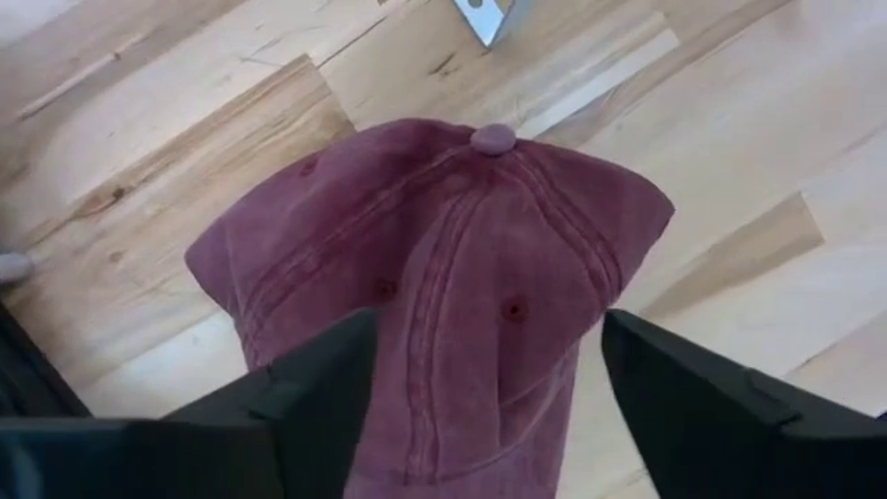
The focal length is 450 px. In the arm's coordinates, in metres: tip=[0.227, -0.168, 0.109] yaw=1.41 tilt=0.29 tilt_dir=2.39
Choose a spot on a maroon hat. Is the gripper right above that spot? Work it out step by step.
Maroon hat: at (478, 230)
Where the gripper would land: (458, 299)
Error right in the image ≈ 0.009 m
Error up in the image ≈ 0.022 m
Image right, in the arm's axes = (cos(yaw), sin(yaw)) = (cos(1.41), sin(1.41)) = (0.160, 0.987)
Image up, in the arm's axes = (-sin(yaw), cos(yaw)) = (-0.987, 0.160)
Move = error right × image right + error up × image up = 0.009 × (0.160, 0.987) + 0.022 × (-0.987, 0.160) = (-0.020, 0.012) m
New position = tip + move = (0.227, -0.168) + (-0.020, 0.012) = (0.207, -0.156) m
Length of the move = √((-0.020)² + 0.012²) = 0.023 m
Lined up (within 0.02 m)? 0.023 ≥ 0.02, so no
